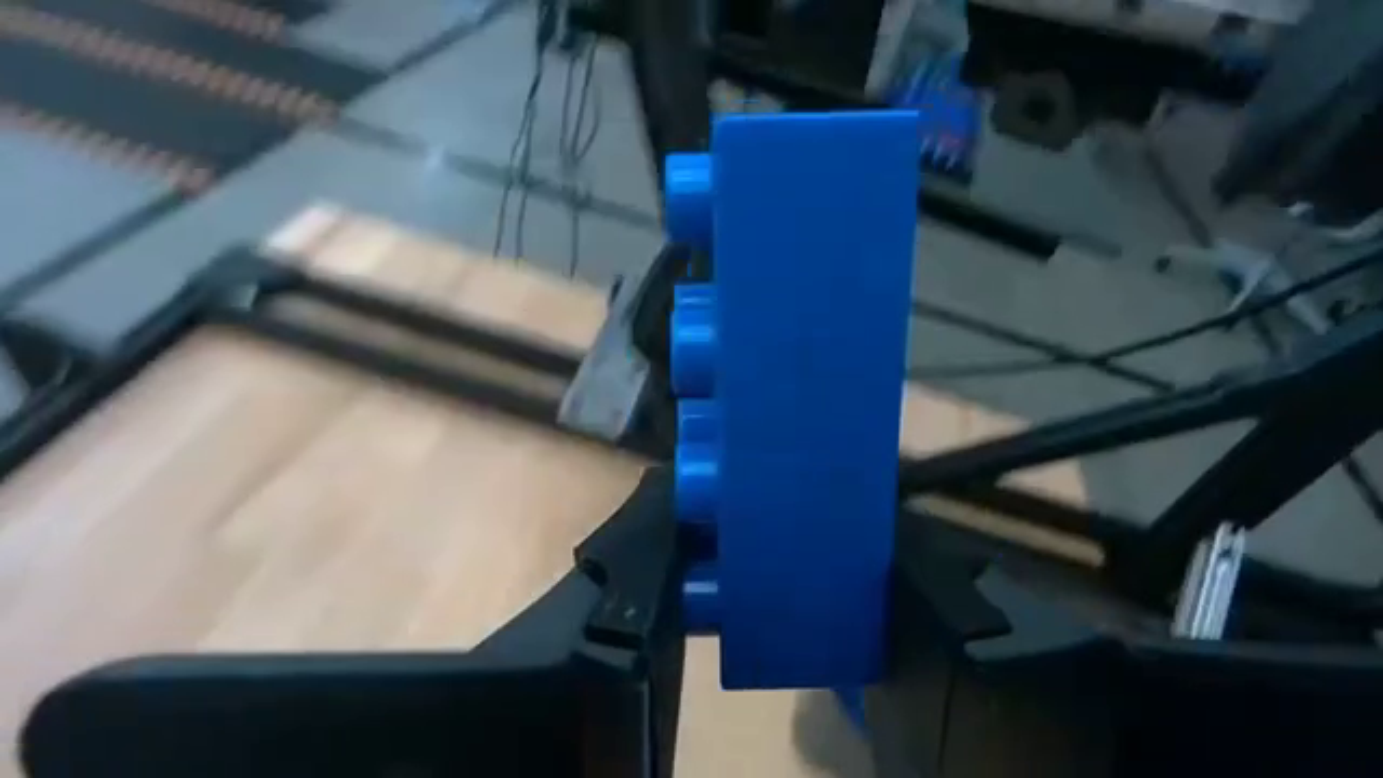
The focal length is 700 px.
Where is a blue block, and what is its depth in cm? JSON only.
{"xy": [809, 186], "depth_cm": 7.2}
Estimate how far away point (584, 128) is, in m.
2.720
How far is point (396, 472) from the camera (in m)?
0.467
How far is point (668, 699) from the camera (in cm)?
7.2
